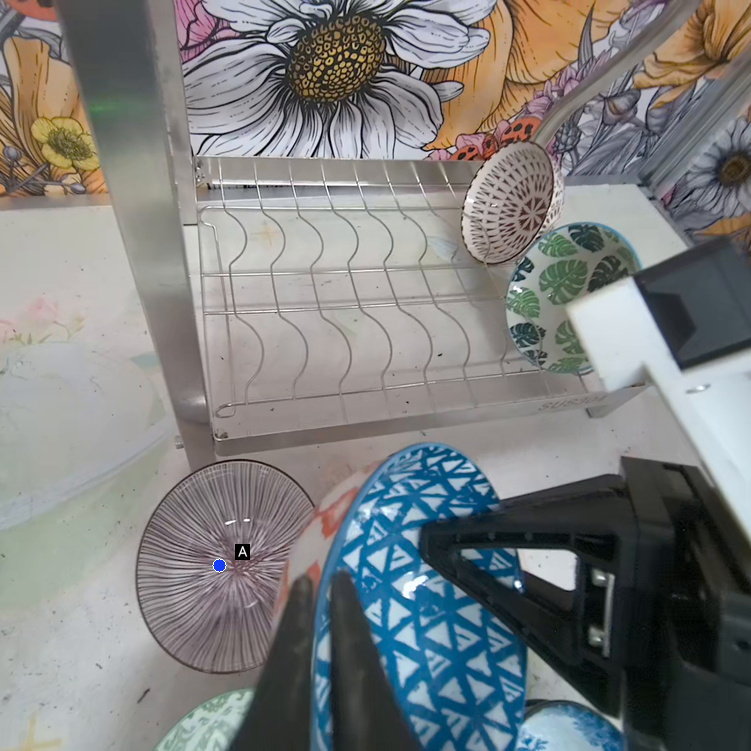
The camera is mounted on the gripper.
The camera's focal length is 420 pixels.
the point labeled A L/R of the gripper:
Left.
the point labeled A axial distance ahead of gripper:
14.5 cm.
